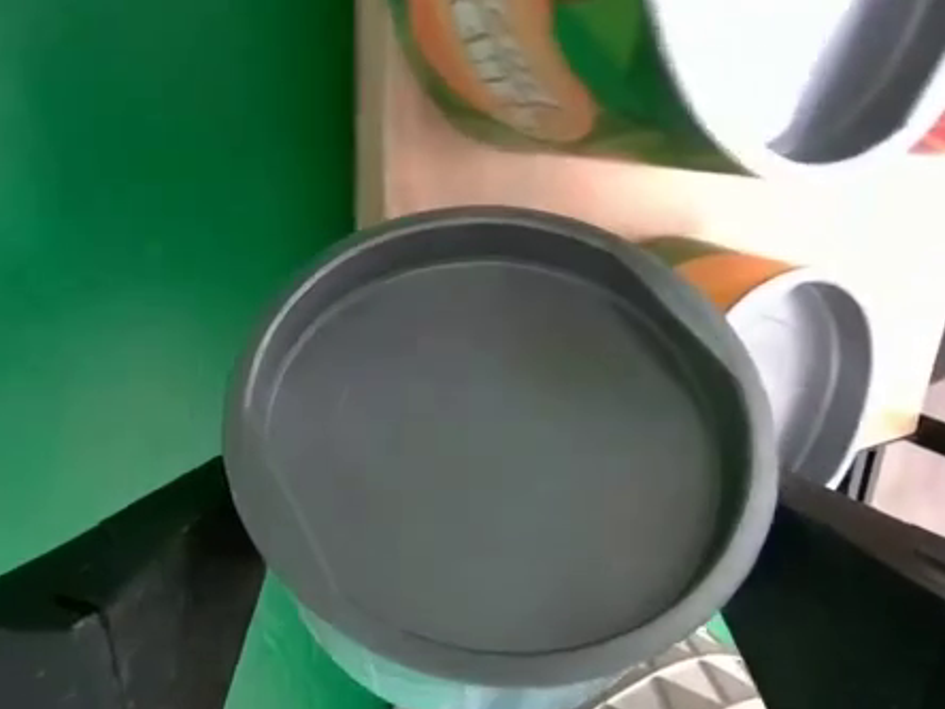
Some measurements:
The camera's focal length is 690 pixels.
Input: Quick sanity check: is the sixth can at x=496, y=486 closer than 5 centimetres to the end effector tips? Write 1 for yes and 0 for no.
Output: 1
